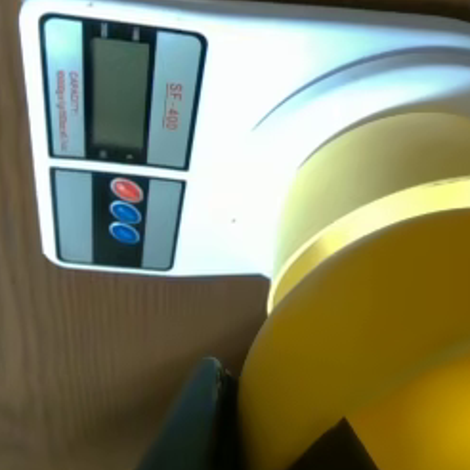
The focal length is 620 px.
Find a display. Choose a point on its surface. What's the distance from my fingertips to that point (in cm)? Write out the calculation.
Where the fingertips would meet: pixel (241, 391), depth ≈ 9.5 cm
Display: pixel (117, 56), depth ≈ 21.4 cm
Ahead = object depth − fingertip depth = 21.4 − 9.5 = 11.9 cm
Right of the fingertips ≈ -4.4 cm
Down from the fingertips ≈ -7.3 cm
Distance = √(ahead² + right² + down²) = √(11.9² + (-4.4)² + (-7.3)²) = 14.6 cm
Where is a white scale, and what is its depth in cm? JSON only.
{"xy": [193, 90], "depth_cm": 22.5}
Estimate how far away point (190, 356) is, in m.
0.422
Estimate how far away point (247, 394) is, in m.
0.075
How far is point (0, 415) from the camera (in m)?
0.446
